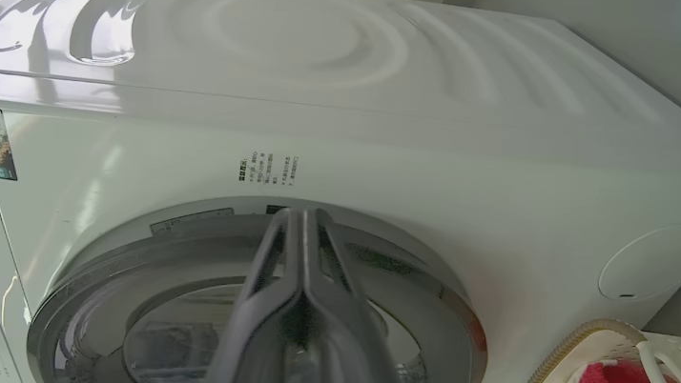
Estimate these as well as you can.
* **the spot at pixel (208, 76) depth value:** 441 millimetres
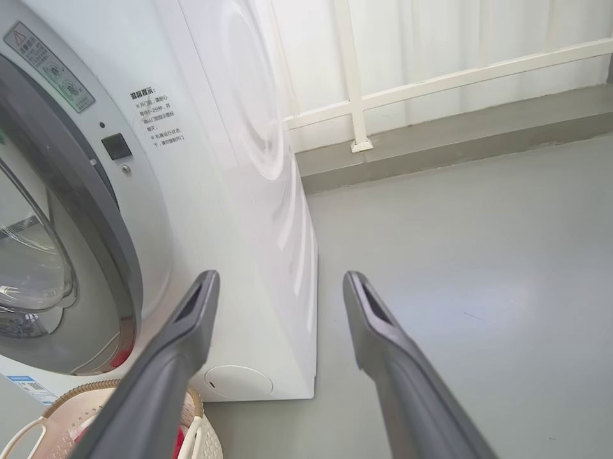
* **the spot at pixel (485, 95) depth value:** 1284 millimetres
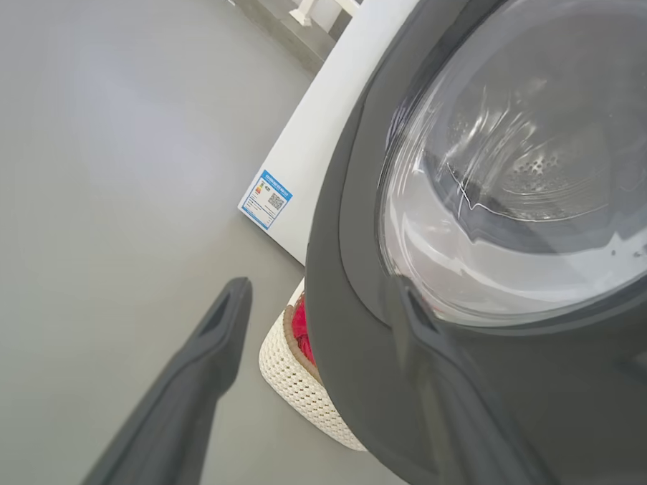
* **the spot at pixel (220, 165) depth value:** 799 millimetres
